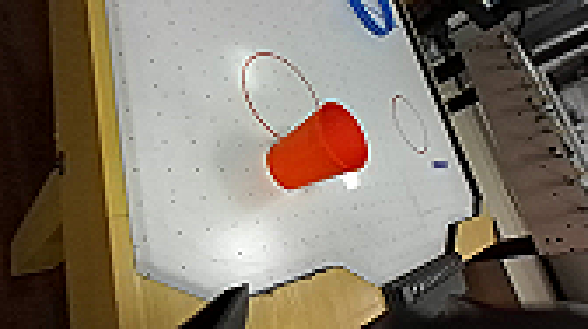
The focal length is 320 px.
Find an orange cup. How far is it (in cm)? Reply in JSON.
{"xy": [320, 152], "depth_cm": 27.9}
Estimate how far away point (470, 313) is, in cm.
10.4
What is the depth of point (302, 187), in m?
0.354
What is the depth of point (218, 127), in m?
0.307
